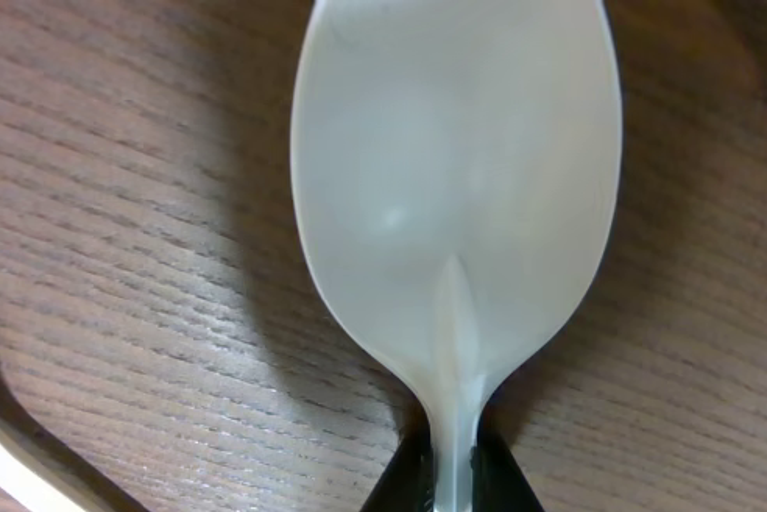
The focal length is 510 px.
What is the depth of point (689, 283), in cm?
7.9
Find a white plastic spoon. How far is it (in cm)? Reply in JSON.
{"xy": [459, 186], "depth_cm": 6.7}
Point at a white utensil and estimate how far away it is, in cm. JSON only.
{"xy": [8, 465], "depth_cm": 9.0}
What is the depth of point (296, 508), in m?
0.103
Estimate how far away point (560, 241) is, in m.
0.071
